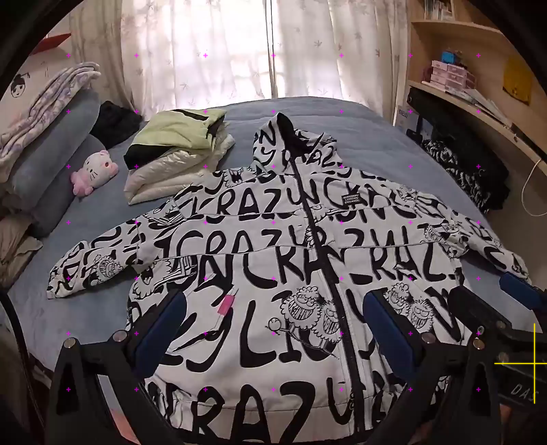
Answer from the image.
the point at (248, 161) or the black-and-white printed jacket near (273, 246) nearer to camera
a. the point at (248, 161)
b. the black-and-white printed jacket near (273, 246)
b. the black-and-white printed jacket near (273, 246)
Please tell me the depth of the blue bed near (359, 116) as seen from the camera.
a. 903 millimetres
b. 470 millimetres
a. 903 millimetres
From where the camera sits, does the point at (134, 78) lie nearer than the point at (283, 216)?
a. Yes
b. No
b. No
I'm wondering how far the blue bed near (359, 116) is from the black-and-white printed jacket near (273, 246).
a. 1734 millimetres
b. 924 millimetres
b. 924 millimetres
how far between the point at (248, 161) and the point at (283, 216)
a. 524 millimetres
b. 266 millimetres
b. 266 millimetres
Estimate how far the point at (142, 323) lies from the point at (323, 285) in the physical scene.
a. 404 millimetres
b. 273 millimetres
b. 273 millimetres
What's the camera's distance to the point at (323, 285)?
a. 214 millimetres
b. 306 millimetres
b. 306 millimetres
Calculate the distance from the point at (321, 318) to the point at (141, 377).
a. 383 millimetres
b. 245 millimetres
b. 245 millimetres
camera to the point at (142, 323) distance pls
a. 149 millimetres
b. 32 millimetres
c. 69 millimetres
c. 69 millimetres
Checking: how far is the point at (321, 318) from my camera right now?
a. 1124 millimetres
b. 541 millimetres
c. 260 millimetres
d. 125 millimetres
c. 260 millimetres
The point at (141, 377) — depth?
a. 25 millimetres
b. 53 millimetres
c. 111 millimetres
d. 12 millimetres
b. 53 millimetres
